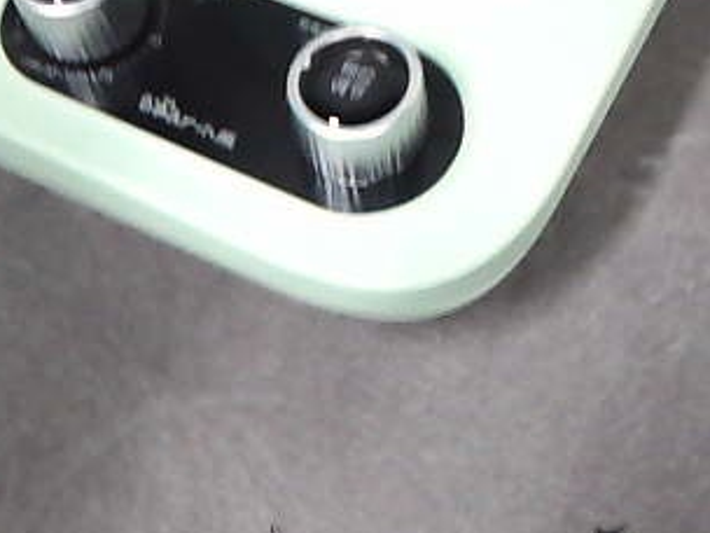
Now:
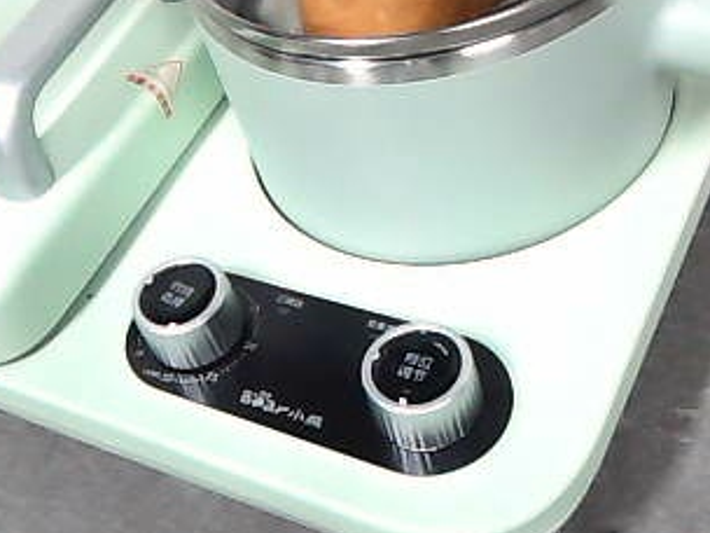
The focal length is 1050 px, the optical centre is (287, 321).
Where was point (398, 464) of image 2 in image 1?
[321, 197]
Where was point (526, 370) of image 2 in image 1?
[481, 99]
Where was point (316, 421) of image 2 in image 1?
[228, 140]
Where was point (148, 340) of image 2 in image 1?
[27, 21]
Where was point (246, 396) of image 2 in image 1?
[146, 101]
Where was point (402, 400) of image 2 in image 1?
[333, 121]
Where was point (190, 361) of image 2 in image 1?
[79, 52]
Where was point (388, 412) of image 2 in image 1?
[315, 135]
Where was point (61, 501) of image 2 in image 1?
out of view
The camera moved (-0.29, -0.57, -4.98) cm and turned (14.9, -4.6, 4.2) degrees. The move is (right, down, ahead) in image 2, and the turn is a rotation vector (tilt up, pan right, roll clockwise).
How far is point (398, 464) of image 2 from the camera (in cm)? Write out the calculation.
Match in image 1: (321, 197)
Lens distortion: small
Without the rotation = (321, 197) rotated by (-14.9, 4.6, -4.2) degrees = (407, 466)
Parallax in x = 407 - 398 = 9 px, too small to triangulate
Estimated depth ≈ 30.8 cm
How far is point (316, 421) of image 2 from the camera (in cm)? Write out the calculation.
Match in image 1: (228, 140)
Lens distortion: small
Without the rotation = (228, 140) rotated by (-14.9, 4.6, -4.2) degrees = (310, 417)
Parallax in x = 310 - 316 = -6 px, too small to triangulate
Estimated depth ≈ 32.3 cm
